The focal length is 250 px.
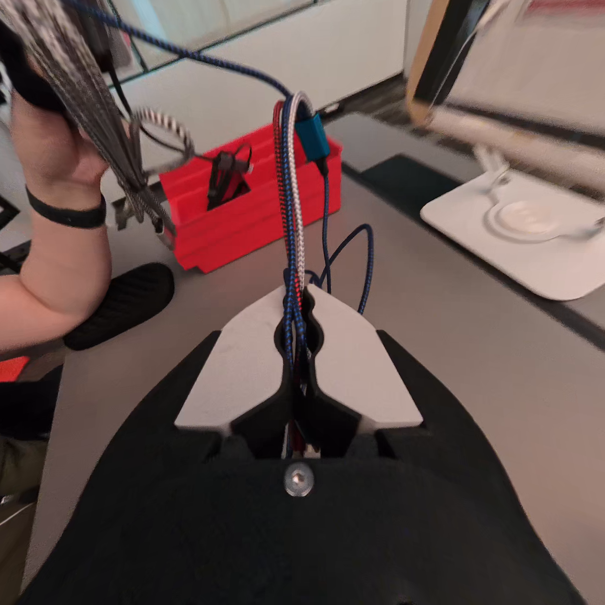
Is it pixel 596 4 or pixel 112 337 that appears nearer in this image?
pixel 596 4

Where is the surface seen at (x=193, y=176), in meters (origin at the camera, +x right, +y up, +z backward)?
(-0.211, 0.245, -0.494)

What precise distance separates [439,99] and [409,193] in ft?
0.536

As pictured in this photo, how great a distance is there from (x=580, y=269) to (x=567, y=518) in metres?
0.250

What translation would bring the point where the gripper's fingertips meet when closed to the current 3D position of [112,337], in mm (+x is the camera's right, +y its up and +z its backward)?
(-296, -62, -251)

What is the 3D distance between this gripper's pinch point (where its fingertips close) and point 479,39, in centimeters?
31.0

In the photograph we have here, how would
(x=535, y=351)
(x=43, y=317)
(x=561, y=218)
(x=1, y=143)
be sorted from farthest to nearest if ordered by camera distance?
(x=1, y=143) → (x=43, y=317) → (x=561, y=218) → (x=535, y=351)

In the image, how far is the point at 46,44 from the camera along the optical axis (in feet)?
0.372

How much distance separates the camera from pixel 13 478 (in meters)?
0.314

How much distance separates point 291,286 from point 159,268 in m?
0.417

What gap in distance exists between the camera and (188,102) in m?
2.186

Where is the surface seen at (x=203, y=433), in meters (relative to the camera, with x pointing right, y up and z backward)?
(-0.024, -0.032, -0.063)

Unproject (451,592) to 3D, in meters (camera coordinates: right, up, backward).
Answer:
(0.022, -0.043, -0.038)

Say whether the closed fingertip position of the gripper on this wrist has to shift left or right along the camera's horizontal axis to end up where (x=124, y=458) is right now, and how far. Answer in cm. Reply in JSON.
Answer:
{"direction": "left", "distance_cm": 3.9}

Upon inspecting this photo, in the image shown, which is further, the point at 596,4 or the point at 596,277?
the point at 596,277

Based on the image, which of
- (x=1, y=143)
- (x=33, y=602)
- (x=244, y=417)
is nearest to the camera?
(x=33, y=602)

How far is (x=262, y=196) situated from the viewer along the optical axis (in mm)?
368

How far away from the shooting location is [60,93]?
0.453 ft

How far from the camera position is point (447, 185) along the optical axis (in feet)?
1.402

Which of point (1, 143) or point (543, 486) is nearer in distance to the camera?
point (543, 486)

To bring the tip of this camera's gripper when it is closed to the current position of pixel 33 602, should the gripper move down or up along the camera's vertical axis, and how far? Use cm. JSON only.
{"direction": "down", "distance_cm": 5.3}

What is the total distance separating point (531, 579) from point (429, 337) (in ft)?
0.875

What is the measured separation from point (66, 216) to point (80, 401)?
0.238m

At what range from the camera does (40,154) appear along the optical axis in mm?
222

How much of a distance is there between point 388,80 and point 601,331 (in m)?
3.653

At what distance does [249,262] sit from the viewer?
1.404 ft

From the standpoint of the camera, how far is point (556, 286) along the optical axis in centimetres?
28.1
